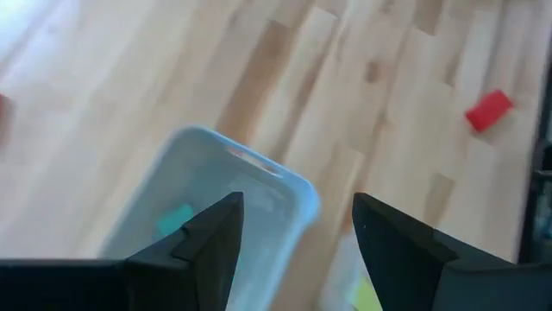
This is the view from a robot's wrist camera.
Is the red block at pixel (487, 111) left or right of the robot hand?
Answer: right
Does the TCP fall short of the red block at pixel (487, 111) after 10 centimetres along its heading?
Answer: Yes
